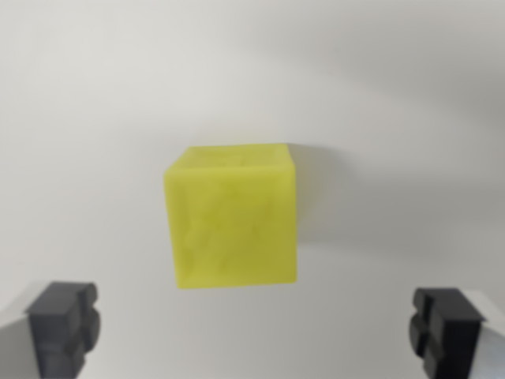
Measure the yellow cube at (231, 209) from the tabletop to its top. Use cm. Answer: Roughly 5.8 cm
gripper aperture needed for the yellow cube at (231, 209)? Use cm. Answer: Roughly 5.2 cm
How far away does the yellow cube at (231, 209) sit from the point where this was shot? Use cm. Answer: Roughly 16.4 cm
